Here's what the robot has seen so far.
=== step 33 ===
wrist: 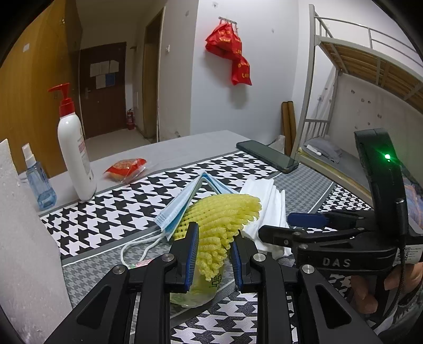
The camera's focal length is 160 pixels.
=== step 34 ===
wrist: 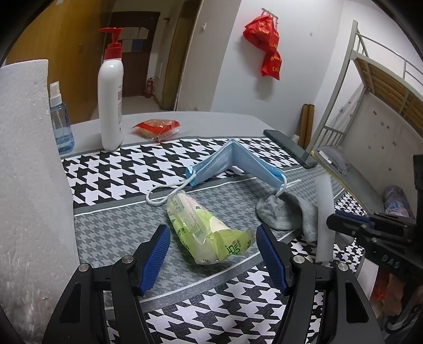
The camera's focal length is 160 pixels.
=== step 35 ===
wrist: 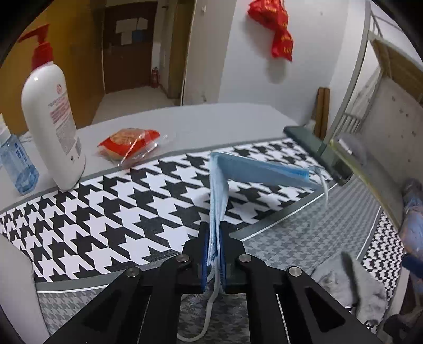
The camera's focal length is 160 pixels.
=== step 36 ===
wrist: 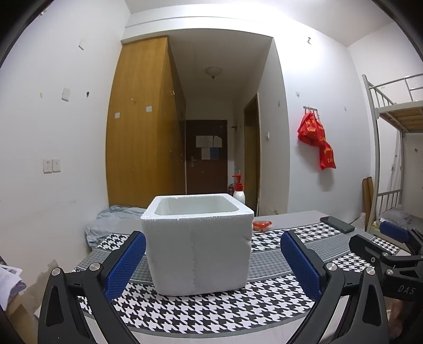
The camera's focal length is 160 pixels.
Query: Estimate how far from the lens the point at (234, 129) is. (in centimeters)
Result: 382.1
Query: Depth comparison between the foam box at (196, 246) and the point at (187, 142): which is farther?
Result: point at (187, 142)
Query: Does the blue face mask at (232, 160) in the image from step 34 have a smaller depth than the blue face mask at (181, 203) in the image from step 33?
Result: nope
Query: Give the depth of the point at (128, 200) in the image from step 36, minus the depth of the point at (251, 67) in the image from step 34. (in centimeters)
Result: 40.0
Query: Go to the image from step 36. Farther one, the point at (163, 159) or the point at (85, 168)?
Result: point at (163, 159)
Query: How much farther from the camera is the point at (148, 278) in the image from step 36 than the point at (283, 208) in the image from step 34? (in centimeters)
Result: 9.1
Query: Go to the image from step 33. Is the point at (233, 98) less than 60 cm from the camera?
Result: nope
